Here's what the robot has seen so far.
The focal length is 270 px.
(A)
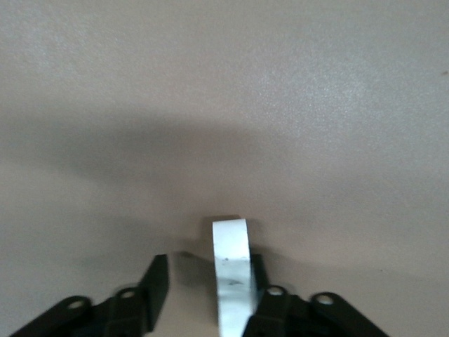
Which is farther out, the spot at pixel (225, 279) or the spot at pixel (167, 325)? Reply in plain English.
Of the two, the spot at pixel (225, 279) and the spot at pixel (167, 325), the farther is the spot at pixel (167, 325).

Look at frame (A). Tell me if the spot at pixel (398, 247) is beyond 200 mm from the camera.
No.

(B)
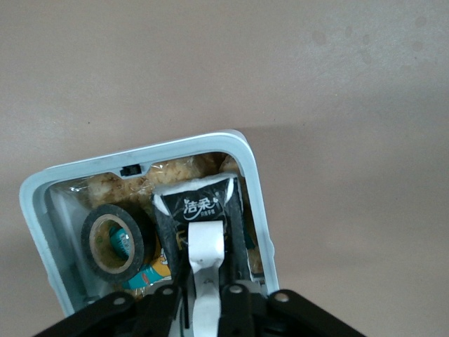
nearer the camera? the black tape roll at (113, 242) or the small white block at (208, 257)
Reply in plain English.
Measured from the camera, the closer of the black tape roll at (113, 242) and the small white block at (208, 257) is the small white block.

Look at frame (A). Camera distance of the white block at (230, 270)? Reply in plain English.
The camera sees the white block at (230, 270) at a depth of 137 mm.

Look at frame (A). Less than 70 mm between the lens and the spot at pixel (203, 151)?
No.

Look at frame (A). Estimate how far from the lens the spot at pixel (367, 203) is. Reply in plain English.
The spot at pixel (367, 203) is at a depth of 151 mm.

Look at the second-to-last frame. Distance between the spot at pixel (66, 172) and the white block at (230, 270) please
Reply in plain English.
The spot at pixel (66, 172) and the white block at (230, 270) are 107 mm apart.

